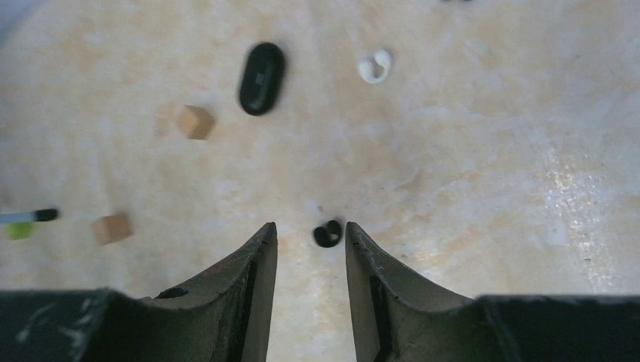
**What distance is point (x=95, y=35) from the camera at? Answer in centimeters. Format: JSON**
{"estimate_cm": 42.1}

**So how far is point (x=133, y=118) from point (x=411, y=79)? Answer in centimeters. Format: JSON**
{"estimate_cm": 33.4}

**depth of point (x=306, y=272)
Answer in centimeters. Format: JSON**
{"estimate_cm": 30.8}

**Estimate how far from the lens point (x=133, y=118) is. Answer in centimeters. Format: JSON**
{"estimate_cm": 39.8}

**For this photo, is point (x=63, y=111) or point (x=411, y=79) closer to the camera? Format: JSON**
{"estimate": "point (x=411, y=79)"}

